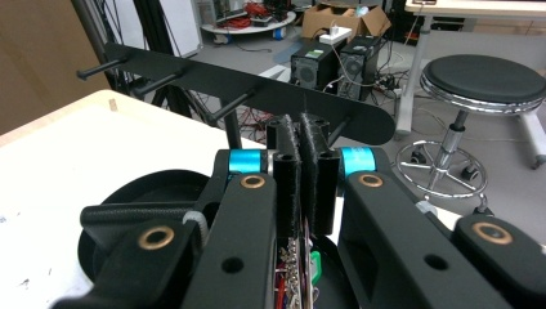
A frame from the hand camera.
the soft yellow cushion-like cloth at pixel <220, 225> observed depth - not in frame
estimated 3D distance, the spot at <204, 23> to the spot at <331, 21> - 1.23m
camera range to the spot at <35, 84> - 1.51m
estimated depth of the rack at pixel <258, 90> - 0.18m
